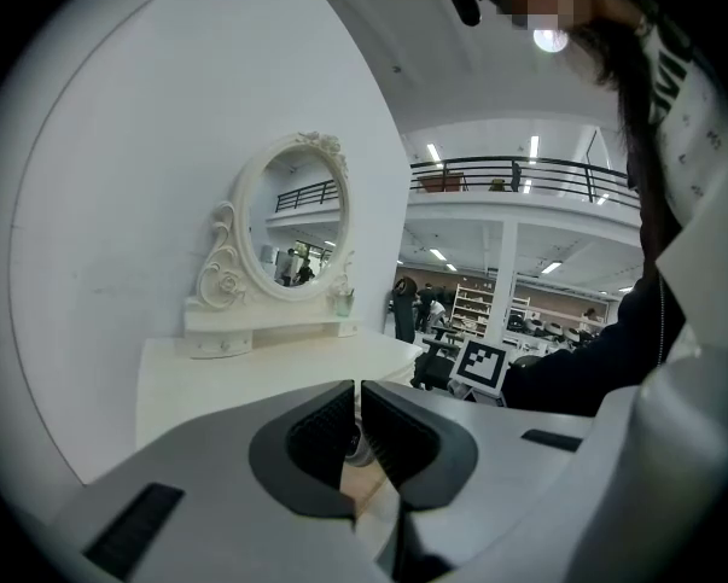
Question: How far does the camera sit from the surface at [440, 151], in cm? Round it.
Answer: About 396cm.

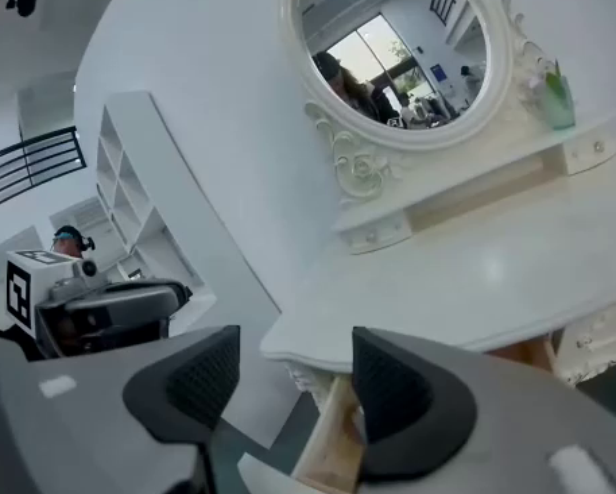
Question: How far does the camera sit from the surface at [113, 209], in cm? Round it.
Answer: About 100cm.

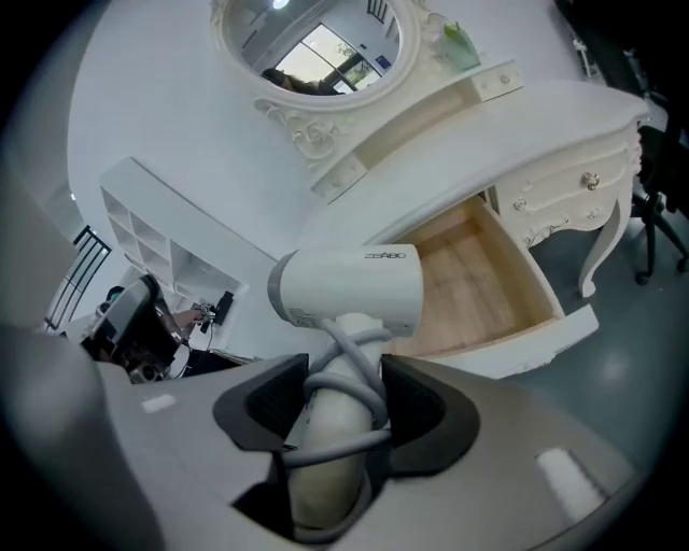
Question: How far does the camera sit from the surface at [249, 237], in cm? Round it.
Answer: About 87cm.

